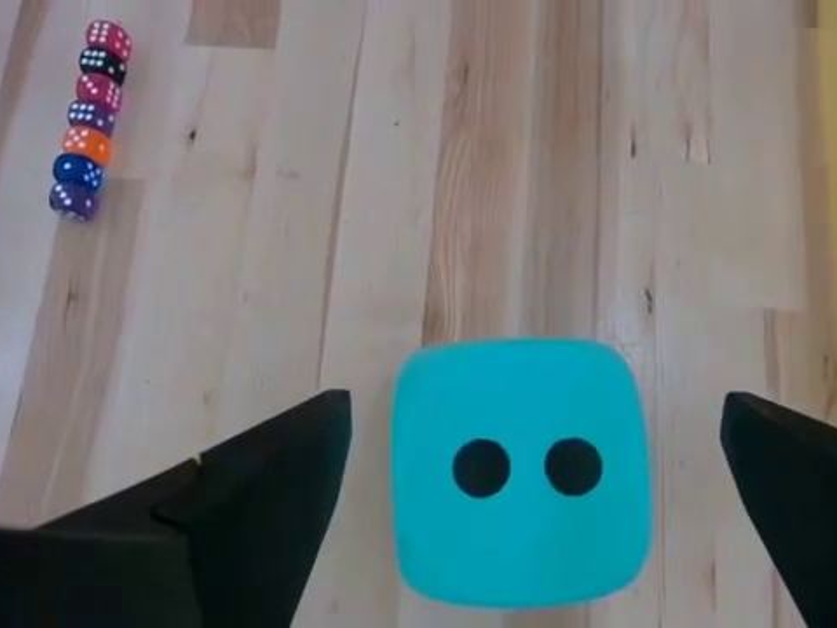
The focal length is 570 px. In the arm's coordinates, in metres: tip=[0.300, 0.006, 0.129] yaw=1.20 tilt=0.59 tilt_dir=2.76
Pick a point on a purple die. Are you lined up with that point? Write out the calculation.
Purple die: at (88, 114)
Where the gripper would land: (521, 425)
Error right in the image ≈ -0.198 m
Error up in the image ≈ 0.144 m
Image right, in the arm's axes = (cos(yaw), sin(yaw)) = (cos(1.20), sin(1.20)) = (0.362, 0.932)
Image up, in the arm's axes = (-sin(yaw), cos(yaw)) = (-0.932, 0.362)
Move = error right * image right + error up * image up = -0.198 * (0.362, 0.932) + 0.144 * (-0.932, 0.362) = (-0.206, -0.132) m
Goal = tip + move = (0.300, 0.006) + (-0.206, -0.132) = (0.094, -0.126) m
Length of the move = sqrt((-0.206)^2 + (-0.132)^2) = 0.245 m
Lined up (within 0.02 m)? 0.245 >= 0.02, so no
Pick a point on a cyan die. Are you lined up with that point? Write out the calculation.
Cyan die: at (522, 480)
Where the gripper would land: (521, 425)
Error right in the image ≈ 0.001 m
Error up in the image ≈ -0.016 m
Image right, in the arm's axes = (cos(yaw), sin(yaw)) = (cos(1.20), sin(1.20)) = (0.362, 0.932)
Image up, in the arm's axes = (-sin(yaw), cos(yaw)) = (-0.932, 0.362)
Move = error right * image right + error up * image up = 0.001 * (0.362, 0.932) + (-0.016) * (-0.932, 0.362) = (0.015, -0.005) m
Goal = tip + move = (0.300, 0.006) + (0.015, -0.005) = (0.315, 0.001) m
Length of the move = sqrt(0.015^2 + (-0.005)^2) = 0.016 m
Lined up (within 0.02 m)? 0.016 < 0.02, so yes
